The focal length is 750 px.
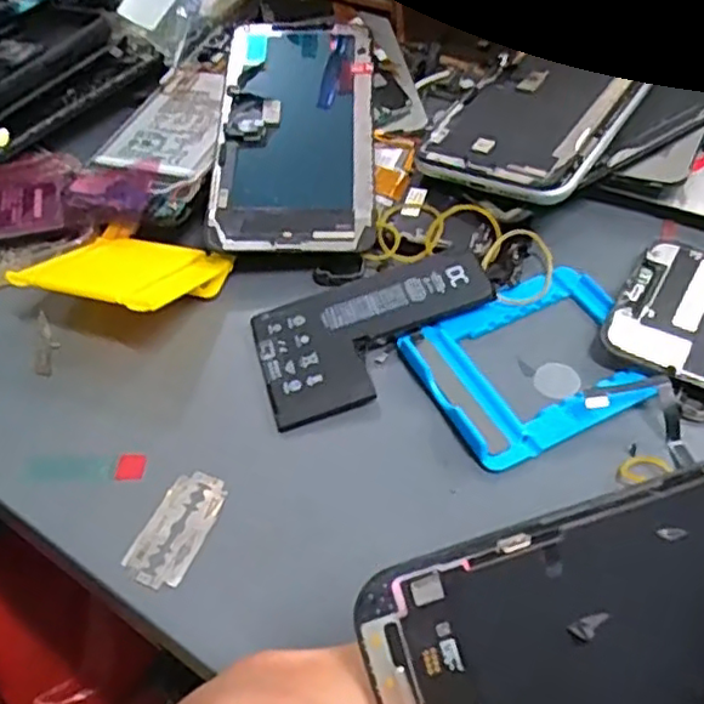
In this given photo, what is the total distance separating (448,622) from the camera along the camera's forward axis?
15.6 cm

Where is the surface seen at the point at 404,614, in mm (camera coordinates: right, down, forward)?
(11, 54, 154)

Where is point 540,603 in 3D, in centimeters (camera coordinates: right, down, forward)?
(4.0, 5.3, 15.8)

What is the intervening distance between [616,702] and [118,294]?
215 millimetres

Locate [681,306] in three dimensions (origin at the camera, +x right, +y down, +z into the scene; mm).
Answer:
(126, -17, 287)

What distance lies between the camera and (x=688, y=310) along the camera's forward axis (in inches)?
11.24

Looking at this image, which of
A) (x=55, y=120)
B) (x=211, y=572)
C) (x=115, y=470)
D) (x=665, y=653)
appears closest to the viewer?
(x=665, y=653)

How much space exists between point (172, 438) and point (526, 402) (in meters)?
0.13

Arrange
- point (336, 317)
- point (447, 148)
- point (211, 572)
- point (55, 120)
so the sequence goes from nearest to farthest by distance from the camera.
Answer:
point (211, 572) < point (336, 317) < point (447, 148) < point (55, 120)

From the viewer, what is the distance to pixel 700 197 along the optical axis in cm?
32.3

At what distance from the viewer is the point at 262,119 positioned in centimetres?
35.8

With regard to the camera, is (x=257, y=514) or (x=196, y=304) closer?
(x=257, y=514)

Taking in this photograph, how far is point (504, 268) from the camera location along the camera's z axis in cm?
31.7

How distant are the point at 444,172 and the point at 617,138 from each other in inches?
3.15

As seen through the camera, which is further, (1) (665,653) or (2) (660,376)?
(2) (660,376)

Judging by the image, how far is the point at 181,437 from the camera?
0.28m

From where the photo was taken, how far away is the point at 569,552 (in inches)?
6.19

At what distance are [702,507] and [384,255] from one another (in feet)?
0.63

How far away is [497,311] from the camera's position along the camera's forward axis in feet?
0.98

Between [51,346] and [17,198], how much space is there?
0.10 metres

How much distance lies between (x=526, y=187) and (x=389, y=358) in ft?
0.31

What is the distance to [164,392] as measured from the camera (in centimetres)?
29.5

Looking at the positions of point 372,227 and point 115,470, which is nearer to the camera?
point 115,470
